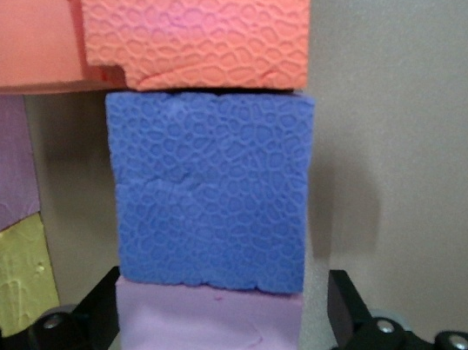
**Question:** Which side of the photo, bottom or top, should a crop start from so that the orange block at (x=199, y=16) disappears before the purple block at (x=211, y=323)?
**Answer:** top

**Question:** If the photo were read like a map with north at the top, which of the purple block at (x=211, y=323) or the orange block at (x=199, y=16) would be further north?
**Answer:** the orange block

